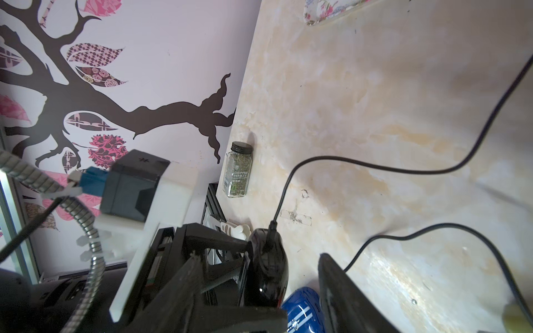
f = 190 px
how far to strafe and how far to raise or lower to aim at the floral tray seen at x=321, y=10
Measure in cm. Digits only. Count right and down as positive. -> 8.1, -14.4
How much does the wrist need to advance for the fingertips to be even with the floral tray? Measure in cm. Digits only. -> 24.9
